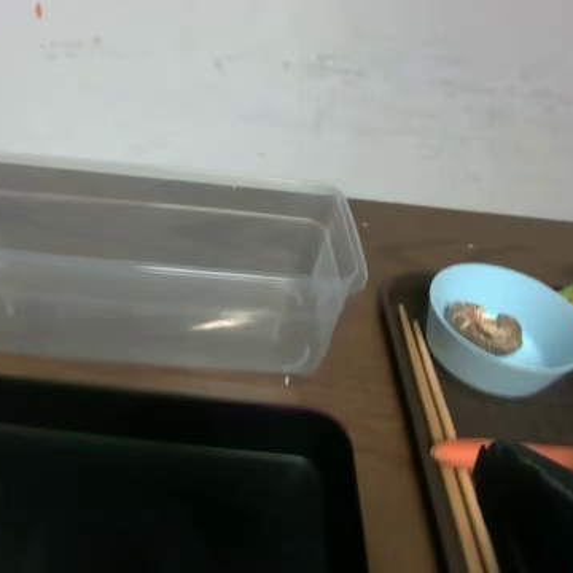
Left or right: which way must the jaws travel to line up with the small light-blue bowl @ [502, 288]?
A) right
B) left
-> A
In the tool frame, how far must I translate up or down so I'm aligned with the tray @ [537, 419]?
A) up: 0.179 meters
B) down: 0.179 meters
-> B
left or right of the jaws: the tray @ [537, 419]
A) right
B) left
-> A
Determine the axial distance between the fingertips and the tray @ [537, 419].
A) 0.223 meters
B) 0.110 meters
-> A
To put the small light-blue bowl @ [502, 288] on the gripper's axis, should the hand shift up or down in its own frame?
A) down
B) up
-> A
